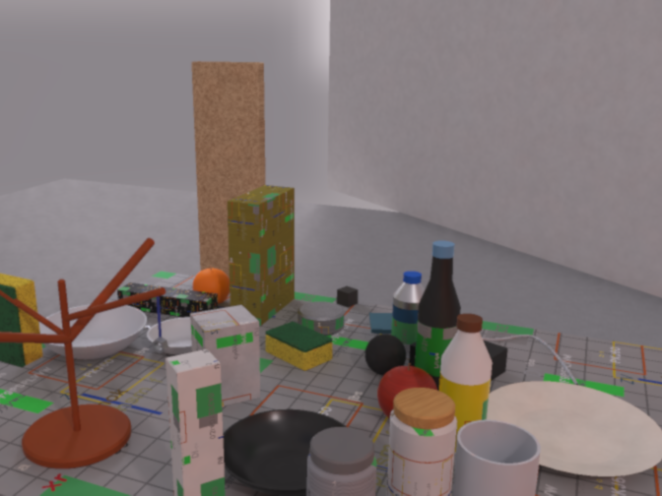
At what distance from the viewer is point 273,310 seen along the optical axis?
1302 mm

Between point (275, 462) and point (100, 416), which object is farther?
point (100, 416)

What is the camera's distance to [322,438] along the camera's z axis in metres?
0.682

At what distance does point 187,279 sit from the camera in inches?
58.82

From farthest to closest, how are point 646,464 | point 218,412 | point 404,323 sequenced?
1. point 404,323
2. point 646,464
3. point 218,412

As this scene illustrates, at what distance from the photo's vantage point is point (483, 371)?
0.838m

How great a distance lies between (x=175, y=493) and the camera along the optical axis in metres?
0.719

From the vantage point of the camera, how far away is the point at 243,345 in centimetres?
97.5

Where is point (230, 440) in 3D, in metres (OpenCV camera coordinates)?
(-0.126, 0.241, 0.856)

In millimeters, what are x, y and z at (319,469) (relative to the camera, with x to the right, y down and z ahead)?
(-11, 212, 659)

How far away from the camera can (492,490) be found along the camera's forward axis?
72.0cm

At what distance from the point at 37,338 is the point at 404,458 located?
44.4 centimetres

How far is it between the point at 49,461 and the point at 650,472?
73.5 cm

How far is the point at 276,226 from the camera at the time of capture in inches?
49.93

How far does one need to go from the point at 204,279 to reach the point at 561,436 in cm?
69.7

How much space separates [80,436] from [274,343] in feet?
1.167

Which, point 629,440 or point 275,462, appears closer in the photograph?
point 275,462
